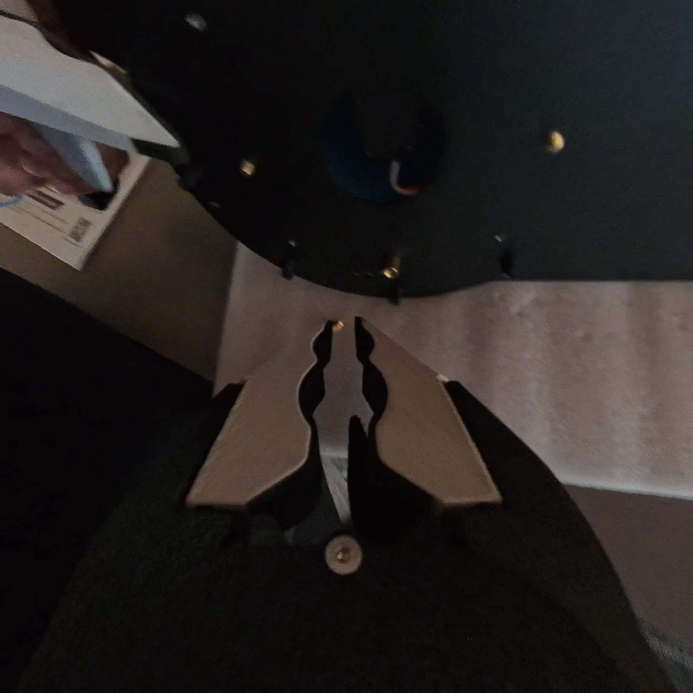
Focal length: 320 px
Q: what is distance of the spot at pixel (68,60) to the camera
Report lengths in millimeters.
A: about 94 millimeters
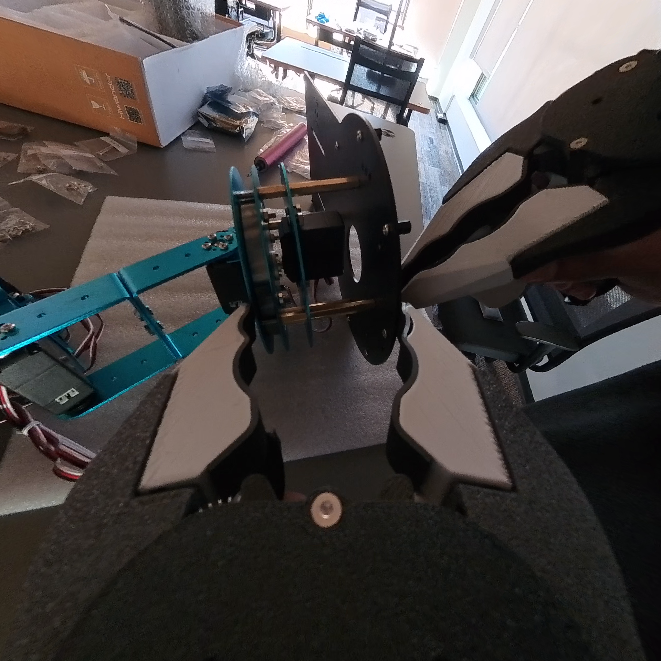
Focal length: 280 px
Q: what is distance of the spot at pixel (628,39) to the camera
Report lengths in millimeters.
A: about 1681 millimeters
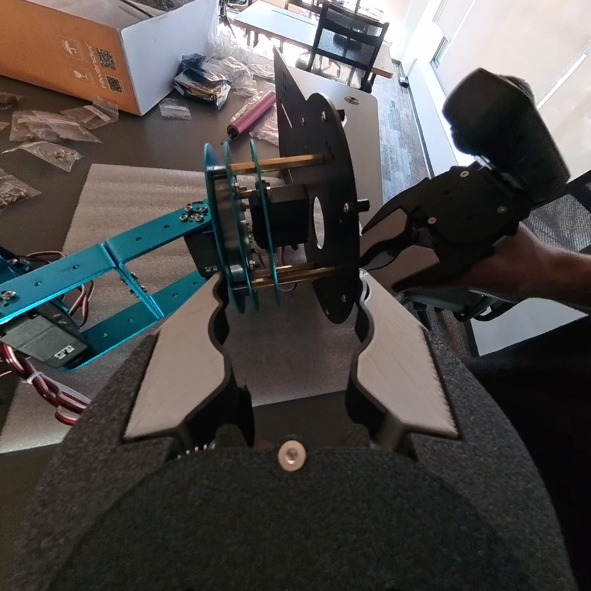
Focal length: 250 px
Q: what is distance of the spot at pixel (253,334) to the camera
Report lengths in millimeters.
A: about 218 millimeters
